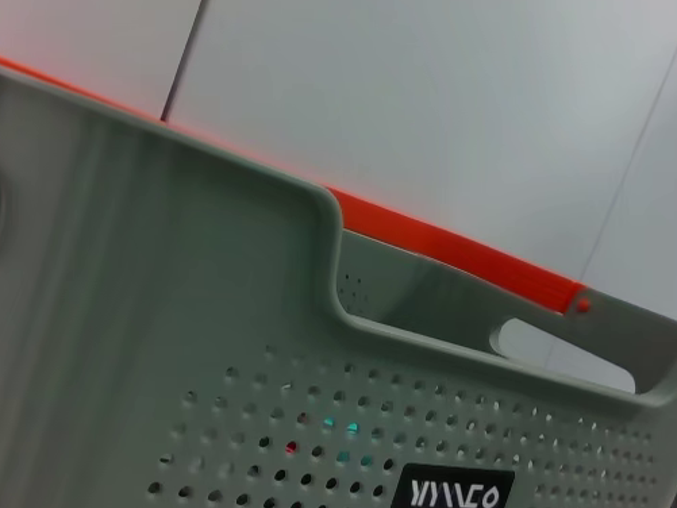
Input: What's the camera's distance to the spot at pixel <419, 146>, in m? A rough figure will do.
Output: The z-distance from the camera to the spot at pixel <419, 146> is 0.59 m.
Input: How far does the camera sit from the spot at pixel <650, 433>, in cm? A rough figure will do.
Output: The spot at pixel <650, 433> appears at a camera distance of 38 cm.
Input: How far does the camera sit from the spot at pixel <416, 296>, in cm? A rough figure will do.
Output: In camera coordinates, the spot at pixel <416, 296> has a depth of 59 cm.
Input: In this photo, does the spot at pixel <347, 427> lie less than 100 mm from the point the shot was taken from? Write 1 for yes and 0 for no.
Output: 0
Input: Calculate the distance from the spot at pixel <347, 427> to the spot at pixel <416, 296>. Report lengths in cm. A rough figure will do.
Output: The straight-line distance between the spot at pixel <347, 427> and the spot at pixel <416, 296> is 31 cm.
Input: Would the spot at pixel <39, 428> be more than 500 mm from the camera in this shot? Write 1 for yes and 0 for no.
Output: 0
